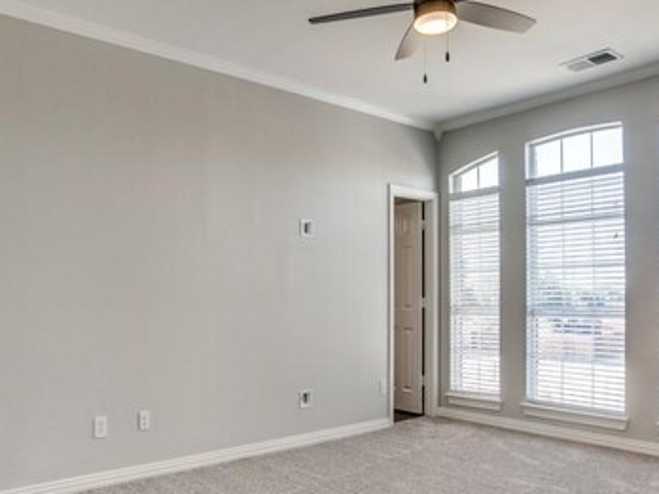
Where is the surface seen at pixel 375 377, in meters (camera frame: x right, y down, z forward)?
(0.42, 1.20, 5.34)

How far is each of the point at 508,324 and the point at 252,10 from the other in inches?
134

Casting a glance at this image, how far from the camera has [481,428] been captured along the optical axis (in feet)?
17.2

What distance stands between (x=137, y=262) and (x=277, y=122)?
1634mm

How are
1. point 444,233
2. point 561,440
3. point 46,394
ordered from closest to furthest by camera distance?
point 46,394
point 561,440
point 444,233

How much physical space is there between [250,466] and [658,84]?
412cm

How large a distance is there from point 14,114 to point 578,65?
3.86 metres

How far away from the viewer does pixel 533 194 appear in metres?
5.30

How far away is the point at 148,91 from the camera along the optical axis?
405cm

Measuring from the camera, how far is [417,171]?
231 inches

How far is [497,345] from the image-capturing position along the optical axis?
542 centimetres

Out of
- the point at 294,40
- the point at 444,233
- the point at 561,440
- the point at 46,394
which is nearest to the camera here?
the point at 46,394

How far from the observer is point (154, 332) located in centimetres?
393

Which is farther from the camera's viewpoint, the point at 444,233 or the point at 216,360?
the point at 444,233

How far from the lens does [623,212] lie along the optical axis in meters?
4.70

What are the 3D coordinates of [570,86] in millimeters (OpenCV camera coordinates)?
(1968, -1296, 4976)

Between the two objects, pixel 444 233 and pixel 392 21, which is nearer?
pixel 392 21

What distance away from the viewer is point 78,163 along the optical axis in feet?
12.1

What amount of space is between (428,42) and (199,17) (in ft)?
4.92

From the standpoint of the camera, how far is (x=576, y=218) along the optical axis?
16.3ft

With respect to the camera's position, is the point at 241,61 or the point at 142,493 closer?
the point at 142,493

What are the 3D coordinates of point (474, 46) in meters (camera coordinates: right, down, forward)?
(0.98, -1.35, 4.16)

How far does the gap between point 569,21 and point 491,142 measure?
1.85 meters
